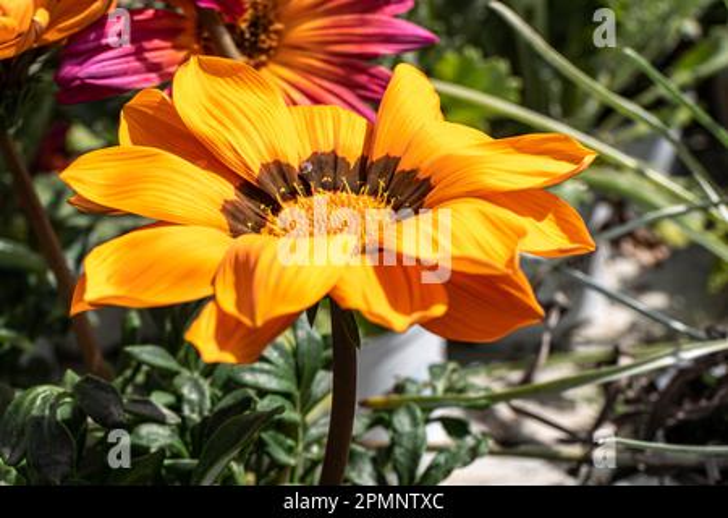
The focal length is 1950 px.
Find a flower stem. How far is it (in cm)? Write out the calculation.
Location: (342, 395)
Edges: (335, 484), (347, 311)
Apparent span = sqrt((347 - 335)^2 + (484 - 311)^2) = 173 px
Real span: about 2.8 cm
Distance from the camera = focal length * real span / apparent span = 1950 * 2.8 / 173 = 31.6 cm
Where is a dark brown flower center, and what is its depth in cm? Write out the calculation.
Location: (325, 196)
Edges: (222, 208), (431, 185)
Apparent span = sqrt((431 - 222)^2 + (208 - 185)^2) = 210 px
Real span: about 3.4 cm
Distance from the camera = focal length * real span / apparent span = 1950 * 3.4 / 210 = 31.6 cm
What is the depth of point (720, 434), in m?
0.407
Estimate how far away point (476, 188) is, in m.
0.300
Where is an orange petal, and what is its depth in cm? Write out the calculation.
Location: (497, 164)
Edges: (410, 165), (594, 157)
Apparent span = sqrt((594 - 410)^2 + (165 - 157)^2) = 184 px
Real span: about 2.9 cm
Distance from the camera = focal length * real span / apparent span = 1950 * 2.9 / 184 = 30.7 cm
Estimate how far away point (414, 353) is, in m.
0.416
